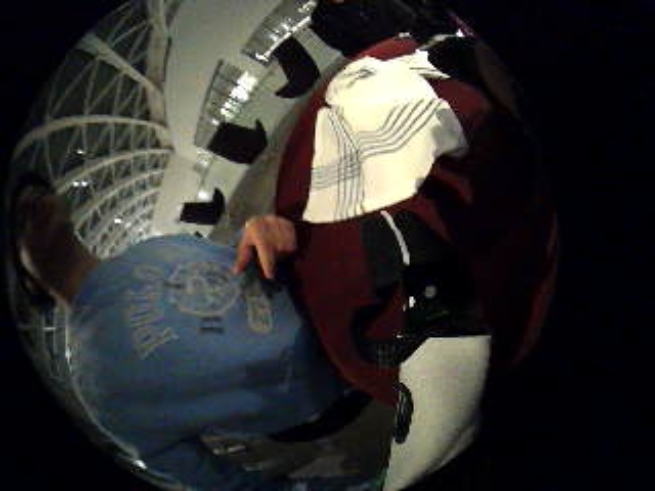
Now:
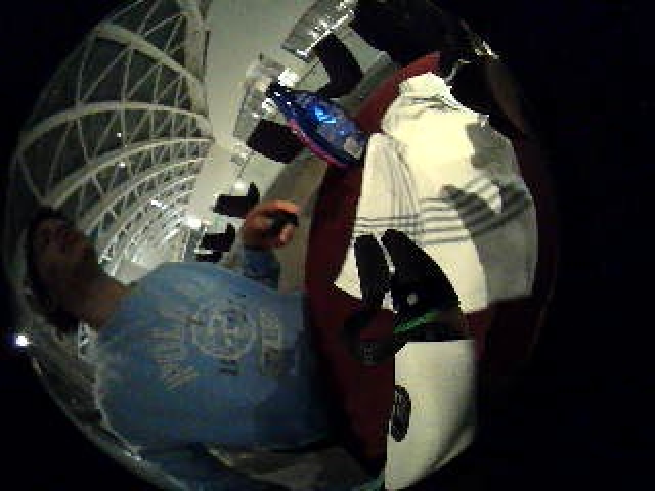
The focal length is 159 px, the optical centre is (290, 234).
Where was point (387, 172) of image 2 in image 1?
[332, 130]
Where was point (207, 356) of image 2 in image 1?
[187, 315]
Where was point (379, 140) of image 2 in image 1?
[324, 110]
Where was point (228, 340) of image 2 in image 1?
[209, 297]
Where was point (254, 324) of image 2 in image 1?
[234, 281]
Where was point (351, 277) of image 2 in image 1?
[313, 213]
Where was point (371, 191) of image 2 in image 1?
[319, 148]
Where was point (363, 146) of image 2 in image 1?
[311, 121]
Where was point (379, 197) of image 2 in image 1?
[326, 150]
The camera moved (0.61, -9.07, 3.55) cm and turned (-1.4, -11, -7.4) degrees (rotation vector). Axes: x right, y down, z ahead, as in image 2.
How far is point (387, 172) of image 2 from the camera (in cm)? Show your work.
Same point in image 1: (332, 130)
Lens distortion: too large to triangulate
Depth ~ 18.6 cm
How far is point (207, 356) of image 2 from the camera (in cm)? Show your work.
Same point in image 1: (187, 315)
Lens distortion: too large to triangulate
Depth ~ 17.5 cm
